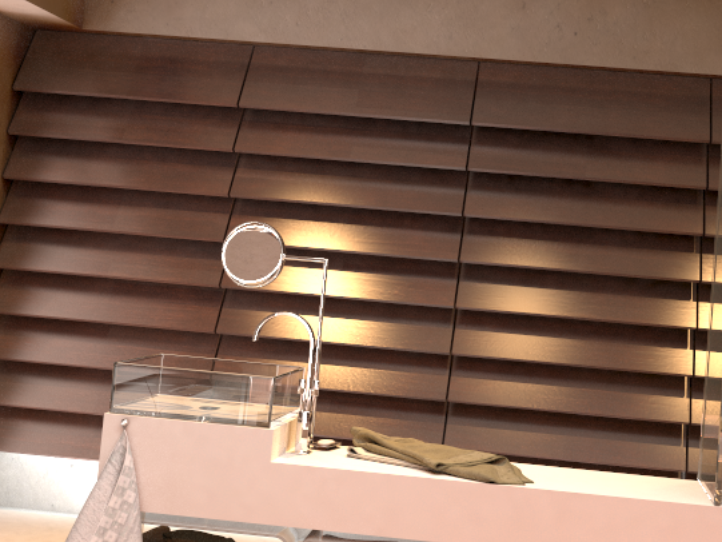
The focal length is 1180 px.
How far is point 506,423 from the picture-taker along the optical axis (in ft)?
15.9

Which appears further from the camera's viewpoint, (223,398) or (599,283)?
(599,283)

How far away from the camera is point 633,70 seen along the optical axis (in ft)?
15.8

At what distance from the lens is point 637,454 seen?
4.73 metres

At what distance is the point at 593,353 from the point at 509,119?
1014 millimetres

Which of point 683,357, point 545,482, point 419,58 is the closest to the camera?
point 545,482

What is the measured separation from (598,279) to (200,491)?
92.2 inches

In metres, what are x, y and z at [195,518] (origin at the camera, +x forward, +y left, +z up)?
(3.07, 0.41, -0.62)

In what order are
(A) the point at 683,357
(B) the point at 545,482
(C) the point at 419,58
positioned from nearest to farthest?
(B) the point at 545,482 < (A) the point at 683,357 < (C) the point at 419,58

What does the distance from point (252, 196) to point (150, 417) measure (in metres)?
2.08

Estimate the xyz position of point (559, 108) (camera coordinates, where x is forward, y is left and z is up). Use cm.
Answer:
(481, -82, 67)

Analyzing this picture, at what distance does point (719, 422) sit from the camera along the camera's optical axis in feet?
9.09

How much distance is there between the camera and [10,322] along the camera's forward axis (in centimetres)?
524

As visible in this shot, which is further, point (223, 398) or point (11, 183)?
point (11, 183)

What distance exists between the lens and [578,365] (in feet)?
15.6

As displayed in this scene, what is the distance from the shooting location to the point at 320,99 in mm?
4965

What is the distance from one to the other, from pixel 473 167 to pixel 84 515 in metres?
2.40

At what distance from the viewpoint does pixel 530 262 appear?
15.7 ft

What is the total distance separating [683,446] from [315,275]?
5.44ft

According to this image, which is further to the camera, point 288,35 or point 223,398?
point 288,35

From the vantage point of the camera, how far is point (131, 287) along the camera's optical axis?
5156 mm

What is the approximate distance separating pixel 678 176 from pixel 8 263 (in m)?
2.82

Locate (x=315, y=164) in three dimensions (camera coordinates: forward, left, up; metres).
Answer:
(5.03, 0.19, 0.45)
